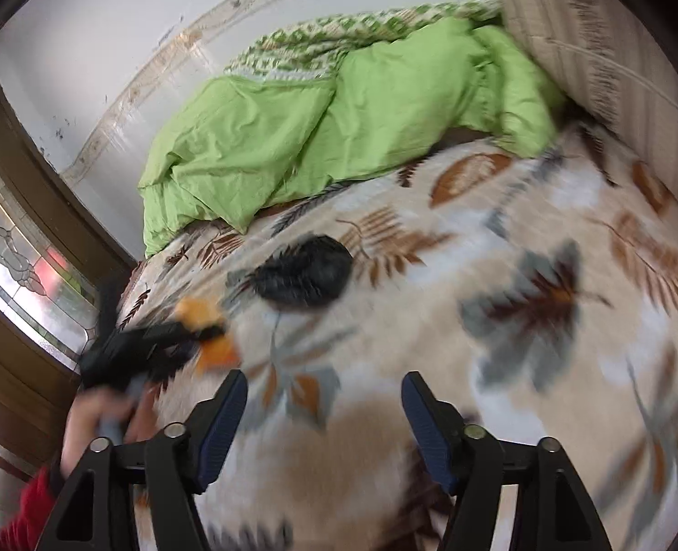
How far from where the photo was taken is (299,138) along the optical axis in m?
0.473

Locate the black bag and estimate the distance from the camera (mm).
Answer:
(306, 272), 294 mm

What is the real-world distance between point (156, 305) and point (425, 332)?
1.788ft

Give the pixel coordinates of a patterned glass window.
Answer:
(13, 268)

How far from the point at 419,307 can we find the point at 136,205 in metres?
1.202

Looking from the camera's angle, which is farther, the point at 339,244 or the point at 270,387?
the point at 339,244

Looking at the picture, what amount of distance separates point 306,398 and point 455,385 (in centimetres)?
13.4

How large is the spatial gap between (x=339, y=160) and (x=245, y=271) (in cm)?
26.5

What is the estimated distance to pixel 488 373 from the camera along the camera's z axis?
185 millimetres

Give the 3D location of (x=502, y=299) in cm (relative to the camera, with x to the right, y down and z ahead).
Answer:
(14.7, 1.8, 22.2)

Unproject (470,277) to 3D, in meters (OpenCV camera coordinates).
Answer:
(0.127, 0.000, 0.251)

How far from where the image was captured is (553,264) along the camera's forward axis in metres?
0.216

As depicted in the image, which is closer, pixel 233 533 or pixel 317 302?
pixel 233 533

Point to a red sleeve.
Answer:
(23, 519)

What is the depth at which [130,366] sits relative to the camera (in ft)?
0.603

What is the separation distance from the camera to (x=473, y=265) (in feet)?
0.847

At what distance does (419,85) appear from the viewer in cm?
38.5

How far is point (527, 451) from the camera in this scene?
62mm

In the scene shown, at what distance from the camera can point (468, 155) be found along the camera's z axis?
41.3 centimetres

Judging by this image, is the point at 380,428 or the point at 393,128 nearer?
the point at 380,428

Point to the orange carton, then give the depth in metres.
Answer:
(218,354), 0.283 metres
